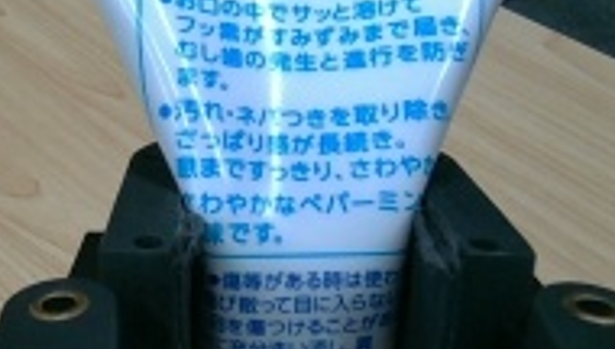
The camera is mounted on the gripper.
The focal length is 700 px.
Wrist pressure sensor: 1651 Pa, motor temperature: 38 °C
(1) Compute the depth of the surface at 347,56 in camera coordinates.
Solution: I'd say 8.3 centimeters.
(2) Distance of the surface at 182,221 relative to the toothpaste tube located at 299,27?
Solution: Estimated: 2.6 centimeters.
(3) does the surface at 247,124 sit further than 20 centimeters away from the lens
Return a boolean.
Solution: false
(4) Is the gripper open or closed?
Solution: Closed around the tube
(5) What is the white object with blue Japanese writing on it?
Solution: It looks like a tube of toothpaste.
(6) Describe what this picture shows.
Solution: A white tube printed with blue Japanese text is between the black jaws of a gripper, above a light wood-grain surface.
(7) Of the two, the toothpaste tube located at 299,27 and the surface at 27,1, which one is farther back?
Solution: the surface at 27,1
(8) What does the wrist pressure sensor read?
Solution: The wrist pressure sensor reads 1651 Pa.
